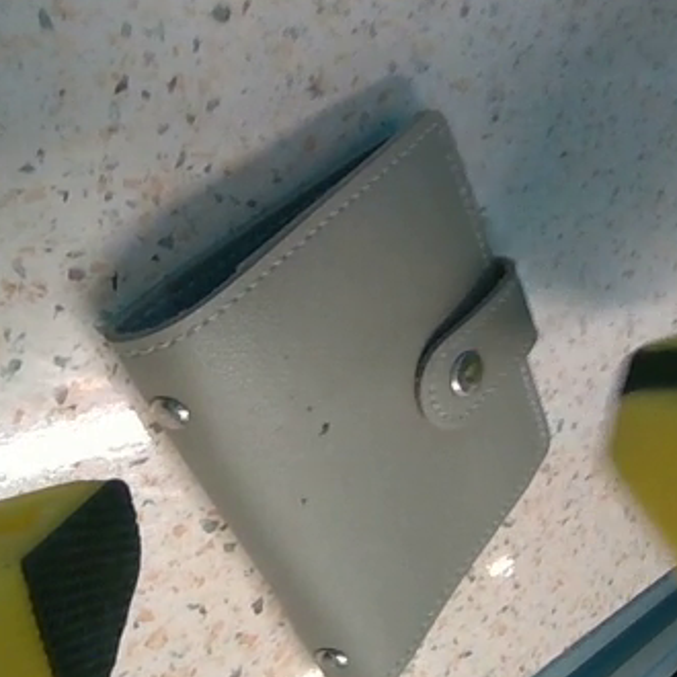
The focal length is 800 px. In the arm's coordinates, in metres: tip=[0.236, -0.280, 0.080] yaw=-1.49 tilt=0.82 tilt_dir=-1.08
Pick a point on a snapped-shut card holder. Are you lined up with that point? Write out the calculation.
Snapped-shut card holder: at (341, 437)
Spot straight below the gripper: (182, 398)
Gap right in the picture ≈ 0.031 m
Gap up in the picture ≈ -0.016 m
Picture right, in the arm's axes = (cos(yaw), sin(yaw)) = (cos(-1.49), sin(-1.49)) = (0.081, -0.997)
Picture up, in the arm's axes = (-sin(yaw), cos(yaw)) = (0.997, 0.081)
Move = gap right × picture right + gap up × picture up = 0.031 × (0.081, -0.997) + (-0.016) × (0.997, 0.081) = (-0.013, -0.032) m
Target = tip + move = (0.236, -0.280) + (-0.013, -0.032) = (0.223, -0.312) m
Length of the move = √((-0.013)² + (-0.032)²) = 0.035 m
Lined up (within 0.02 m)? 0.035 ≥ 0.02, so no
